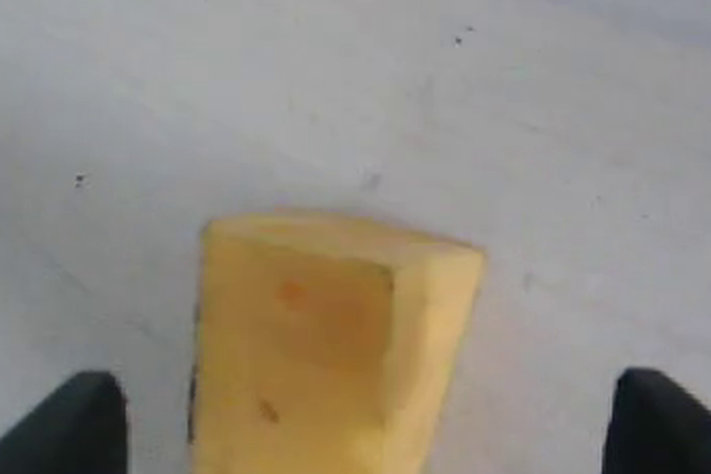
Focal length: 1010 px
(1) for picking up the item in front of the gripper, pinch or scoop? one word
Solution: Pinch
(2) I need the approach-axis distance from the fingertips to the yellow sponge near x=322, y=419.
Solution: About 2.8 centimeters
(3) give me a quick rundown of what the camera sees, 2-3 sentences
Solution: A yellow block with slanted sides and a few darker marks sits on a pale, slightly speckled surface, cut off by the bottom of the frame. Dark gripper tips show at the lower left and lower right. The picture is a bit blurry, and no other objects are in view.
